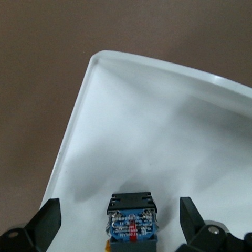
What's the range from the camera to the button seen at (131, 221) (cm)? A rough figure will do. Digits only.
15

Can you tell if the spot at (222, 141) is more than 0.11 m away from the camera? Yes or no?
Yes

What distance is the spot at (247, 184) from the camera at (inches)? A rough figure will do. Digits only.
7

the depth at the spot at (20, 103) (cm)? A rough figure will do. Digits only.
37

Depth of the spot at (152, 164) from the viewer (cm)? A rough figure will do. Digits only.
18

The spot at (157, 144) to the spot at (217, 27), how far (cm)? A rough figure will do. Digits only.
30

